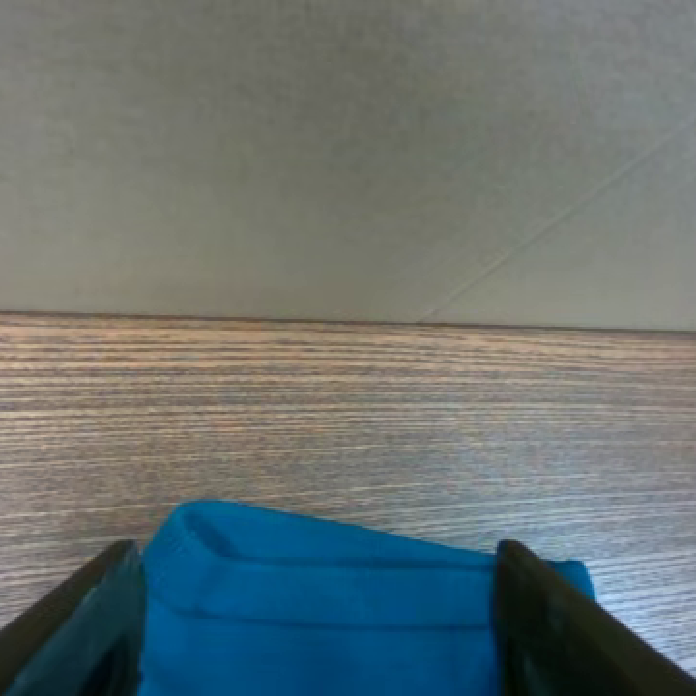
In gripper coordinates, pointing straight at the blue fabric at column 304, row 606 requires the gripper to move down.
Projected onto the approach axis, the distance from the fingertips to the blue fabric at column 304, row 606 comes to 6.6cm.
